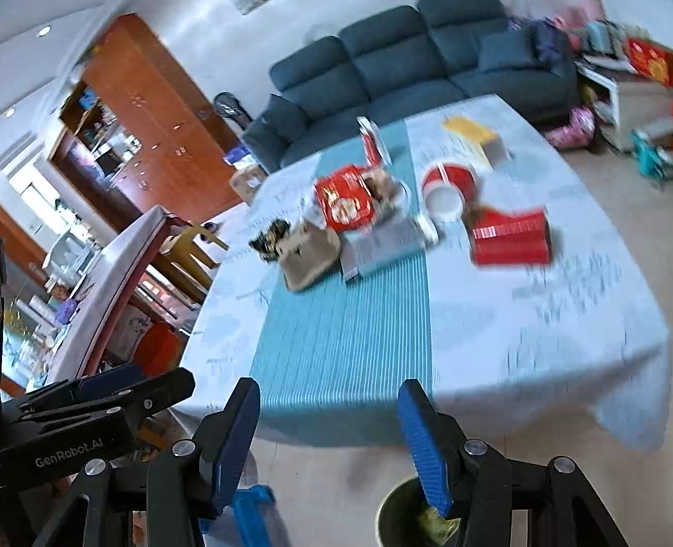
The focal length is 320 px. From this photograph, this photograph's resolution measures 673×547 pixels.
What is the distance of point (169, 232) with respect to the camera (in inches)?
52.74

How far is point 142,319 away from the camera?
1.691 metres

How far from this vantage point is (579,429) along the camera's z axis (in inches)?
22.32

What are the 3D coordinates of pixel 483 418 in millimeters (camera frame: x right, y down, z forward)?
(150, 140, 268)

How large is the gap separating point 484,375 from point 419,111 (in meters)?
1.624

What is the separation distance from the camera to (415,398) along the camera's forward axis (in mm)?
105

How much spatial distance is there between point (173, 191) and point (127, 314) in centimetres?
164.7

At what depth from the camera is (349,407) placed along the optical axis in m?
0.291

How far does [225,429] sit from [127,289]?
1354 millimetres

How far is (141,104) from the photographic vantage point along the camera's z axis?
6.779 ft

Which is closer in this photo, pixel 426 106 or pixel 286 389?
pixel 286 389

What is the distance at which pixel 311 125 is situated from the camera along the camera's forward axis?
214.8 cm

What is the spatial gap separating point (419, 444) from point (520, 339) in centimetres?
20.4

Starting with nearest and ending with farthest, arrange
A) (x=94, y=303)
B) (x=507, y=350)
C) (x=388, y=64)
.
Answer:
(x=507, y=350) → (x=94, y=303) → (x=388, y=64)

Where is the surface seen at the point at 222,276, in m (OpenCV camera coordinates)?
(-0.218, 0.002, 0.578)

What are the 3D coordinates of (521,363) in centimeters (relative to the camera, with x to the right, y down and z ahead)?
(15.9, 7.2, 22.7)

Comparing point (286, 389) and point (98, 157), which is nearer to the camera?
point (286, 389)

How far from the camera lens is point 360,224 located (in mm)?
445

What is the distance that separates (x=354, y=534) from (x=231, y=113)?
2.978 metres

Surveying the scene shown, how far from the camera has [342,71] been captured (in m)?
1.920

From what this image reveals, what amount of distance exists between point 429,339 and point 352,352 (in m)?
0.083

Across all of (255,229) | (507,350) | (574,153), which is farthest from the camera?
(574,153)

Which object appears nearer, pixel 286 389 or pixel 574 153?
pixel 286 389
